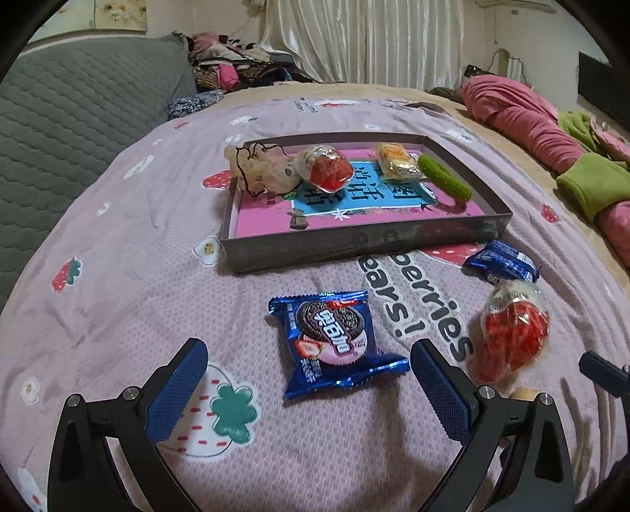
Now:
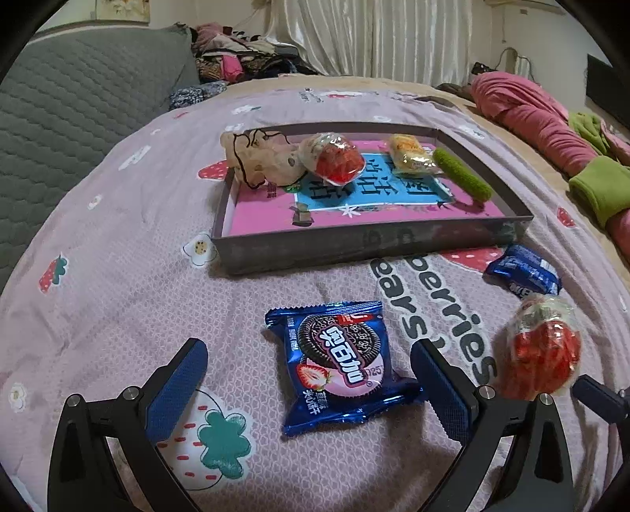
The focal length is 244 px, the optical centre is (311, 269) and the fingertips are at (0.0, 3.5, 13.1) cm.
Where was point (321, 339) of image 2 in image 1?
[315, 320]
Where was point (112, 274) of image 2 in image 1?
[127, 273]
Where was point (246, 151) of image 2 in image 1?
[247, 163]
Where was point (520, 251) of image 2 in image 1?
[497, 246]
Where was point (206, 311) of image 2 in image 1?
[216, 302]
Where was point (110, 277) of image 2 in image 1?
[125, 275]
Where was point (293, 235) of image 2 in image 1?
[291, 237]
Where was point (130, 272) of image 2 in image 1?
[145, 271]
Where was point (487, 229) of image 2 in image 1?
[467, 227]
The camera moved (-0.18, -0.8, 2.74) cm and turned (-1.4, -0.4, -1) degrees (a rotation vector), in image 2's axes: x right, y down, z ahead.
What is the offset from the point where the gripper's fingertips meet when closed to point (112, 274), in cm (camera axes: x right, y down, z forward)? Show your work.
Same point in image 1: (127, 273)
Lens distortion: too large to triangulate
Depth by eye ≈ 16.1 cm
Right of the camera ≈ -17.4 cm
Down from the camera ≈ 0.4 cm
Offset = (right, down, depth) − fingertips = (-17.4, 0.4, 16.1) − (0.0, 3.5, 13.1) = (-17.4, -3.1, 3.0) cm
Between the fingers? no
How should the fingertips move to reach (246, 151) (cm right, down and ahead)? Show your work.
Same point in image 1: (247, 163)
Lens distortion: too large to triangulate
Depth by eye ≈ 20.5 cm
Right of the camera ≈ -6.1 cm
Down from the camera ≈ -11.2 cm
Offset = (right, down, depth) − fingertips = (-6.1, -11.2, 20.5) − (0.0, 3.5, 13.1) = (-6.1, -14.7, 7.4) cm
Between the fingers? no
